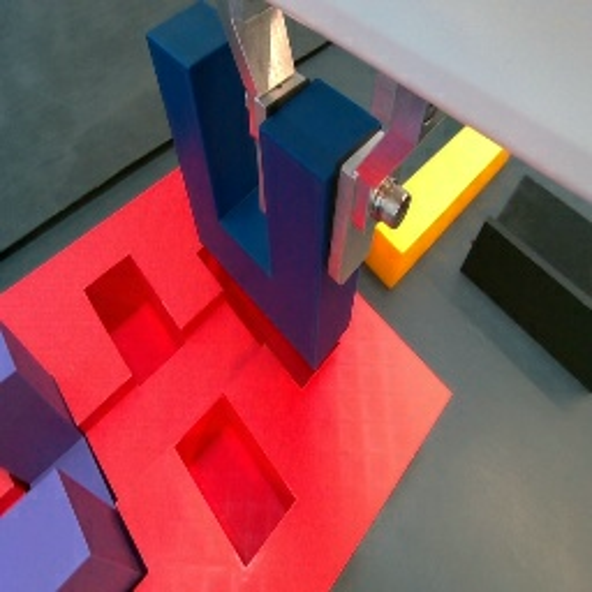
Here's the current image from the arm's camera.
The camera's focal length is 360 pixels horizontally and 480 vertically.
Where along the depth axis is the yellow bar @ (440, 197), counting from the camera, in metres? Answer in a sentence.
The distance from the camera to the yellow bar @ (440, 197) is 0.305 metres.
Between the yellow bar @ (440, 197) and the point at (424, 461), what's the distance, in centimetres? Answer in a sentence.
The yellow bar @ (440, 197) and the point at (424, 461) are 16.2 centimetres apart.
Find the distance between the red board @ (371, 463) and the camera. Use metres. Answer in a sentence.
From the lens, the red board @ (371, 463) is about 0.193 metres away.
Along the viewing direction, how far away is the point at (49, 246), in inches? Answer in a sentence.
The point at (49, 246) appears at a camera distance of 12.5 inches.
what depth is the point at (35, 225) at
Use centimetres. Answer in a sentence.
The range from the camera to the point at (35, 225) is 31.6 centimetres.
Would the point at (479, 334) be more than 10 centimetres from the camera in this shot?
Yes.
